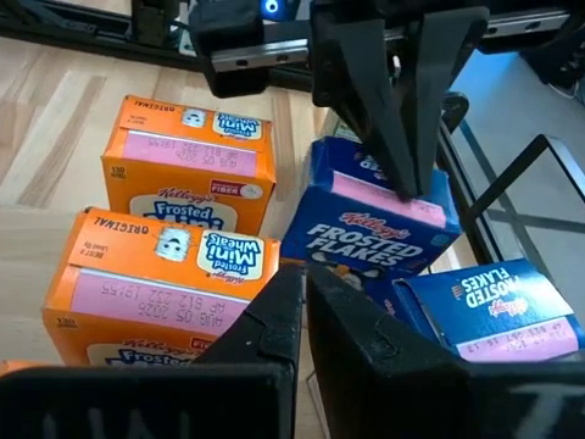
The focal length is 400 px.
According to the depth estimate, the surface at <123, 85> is 17.4 inches from the camera.
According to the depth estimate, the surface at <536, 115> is 104.2 inches from the camera.
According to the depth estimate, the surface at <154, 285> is 4.7 inches from the camera.
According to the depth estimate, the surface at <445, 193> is 7.5 inches from the camera.
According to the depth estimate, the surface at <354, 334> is 2.7 inches from the camera.
